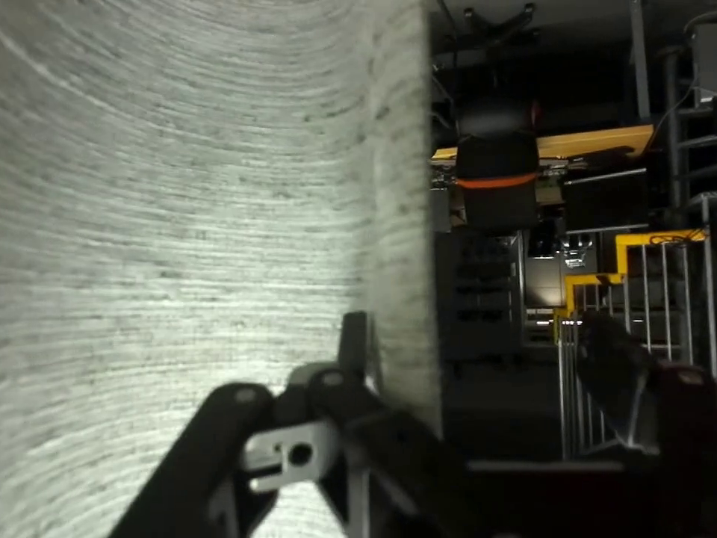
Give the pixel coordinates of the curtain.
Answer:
(187, 202)

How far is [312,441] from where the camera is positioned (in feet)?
0.383

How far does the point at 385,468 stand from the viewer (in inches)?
3.48

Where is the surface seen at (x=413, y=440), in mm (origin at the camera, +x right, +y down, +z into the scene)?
(9, 29, 93)

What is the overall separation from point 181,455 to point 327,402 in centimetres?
3.1

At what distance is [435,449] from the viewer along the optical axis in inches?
3.59

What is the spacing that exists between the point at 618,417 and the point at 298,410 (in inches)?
3.10

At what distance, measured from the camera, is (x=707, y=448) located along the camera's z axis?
8.9 centimetres

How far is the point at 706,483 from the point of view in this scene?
0.081m

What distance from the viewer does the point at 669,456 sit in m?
0.089

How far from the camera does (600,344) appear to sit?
0.143 meters

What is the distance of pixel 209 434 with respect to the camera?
10.2 centimetres

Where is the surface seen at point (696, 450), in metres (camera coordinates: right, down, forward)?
(0.056, 0.030, 0.089)

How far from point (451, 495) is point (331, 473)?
0.047 meters

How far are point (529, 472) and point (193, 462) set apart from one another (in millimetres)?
58
